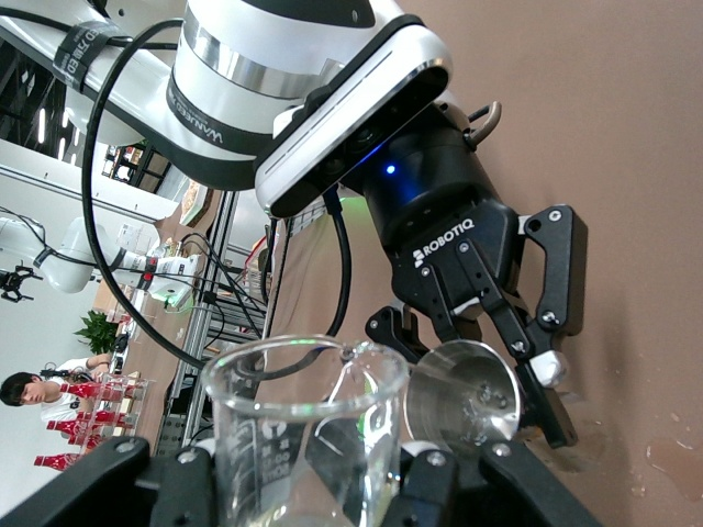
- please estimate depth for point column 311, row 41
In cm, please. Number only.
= 22.7
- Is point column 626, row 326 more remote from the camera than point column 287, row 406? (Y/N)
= Y
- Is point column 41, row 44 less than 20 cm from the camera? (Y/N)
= N
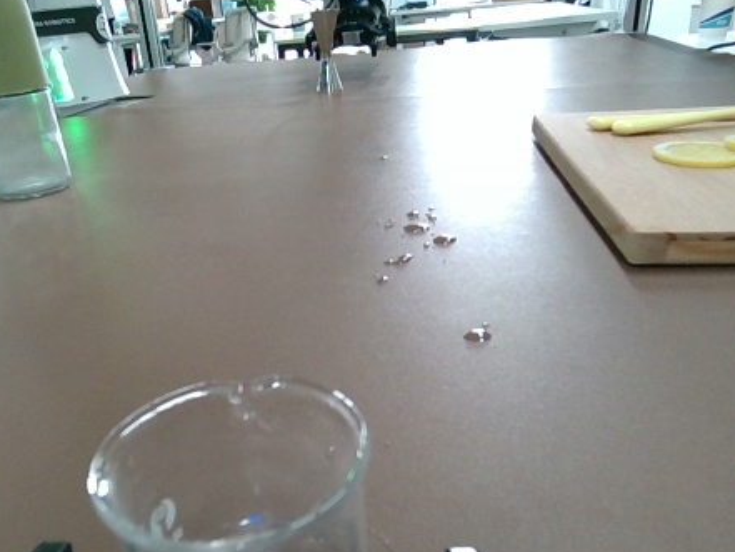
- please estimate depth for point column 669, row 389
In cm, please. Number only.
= 23.0
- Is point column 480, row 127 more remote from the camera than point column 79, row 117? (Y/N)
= N
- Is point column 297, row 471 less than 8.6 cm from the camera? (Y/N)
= N
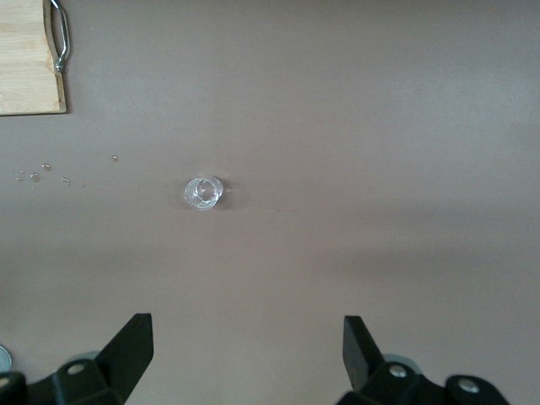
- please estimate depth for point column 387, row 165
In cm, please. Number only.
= 52.6
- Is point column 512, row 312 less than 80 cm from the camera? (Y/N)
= Y
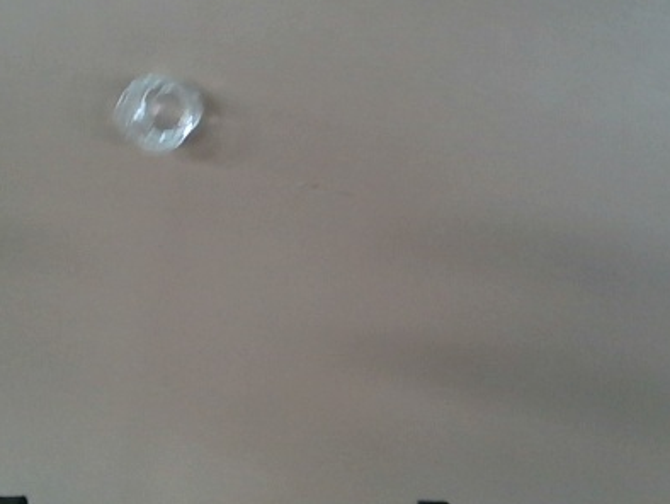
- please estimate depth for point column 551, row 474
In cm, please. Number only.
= 57.4
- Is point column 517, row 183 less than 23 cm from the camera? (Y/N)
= N
